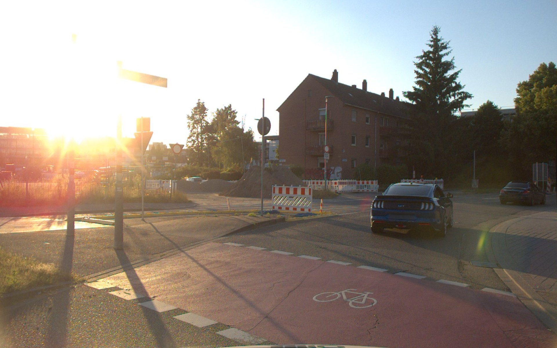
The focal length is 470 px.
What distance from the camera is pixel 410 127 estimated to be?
5776 centimetres

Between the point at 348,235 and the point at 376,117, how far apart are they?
49.8m

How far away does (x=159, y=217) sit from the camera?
16.6 meters

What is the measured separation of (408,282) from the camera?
23.6 ft

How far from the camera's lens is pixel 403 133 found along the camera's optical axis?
220ft

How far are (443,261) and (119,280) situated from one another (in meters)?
5.87

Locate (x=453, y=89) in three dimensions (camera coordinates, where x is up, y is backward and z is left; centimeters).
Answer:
(929, -5593, -2033)

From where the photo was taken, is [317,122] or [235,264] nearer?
[235,264]

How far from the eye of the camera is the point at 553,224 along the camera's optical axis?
16007 mm

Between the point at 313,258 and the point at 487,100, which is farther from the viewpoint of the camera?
the point at 487,100

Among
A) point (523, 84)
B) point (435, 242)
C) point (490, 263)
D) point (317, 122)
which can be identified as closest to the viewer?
point (490, 263)

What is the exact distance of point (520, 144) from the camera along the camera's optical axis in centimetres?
7279

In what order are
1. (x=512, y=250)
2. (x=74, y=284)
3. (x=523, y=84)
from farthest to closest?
(x=523, y=84) > (x=512, y=250) > (x=74, y=284)

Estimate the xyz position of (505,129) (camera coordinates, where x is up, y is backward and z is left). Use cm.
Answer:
(635, -7513, -3569)

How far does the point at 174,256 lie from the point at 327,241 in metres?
3.87

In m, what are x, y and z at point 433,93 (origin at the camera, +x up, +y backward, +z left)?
(8.65, -54.98, -17.71)

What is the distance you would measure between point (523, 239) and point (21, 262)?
11203 millimetres

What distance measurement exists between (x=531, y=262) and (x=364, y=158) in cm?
4957

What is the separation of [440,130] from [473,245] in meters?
48.5

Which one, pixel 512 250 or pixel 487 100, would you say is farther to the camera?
pixel 487 100

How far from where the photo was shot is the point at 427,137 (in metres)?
57.4

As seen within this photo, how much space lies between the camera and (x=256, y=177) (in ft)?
124

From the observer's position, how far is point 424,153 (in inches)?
2228
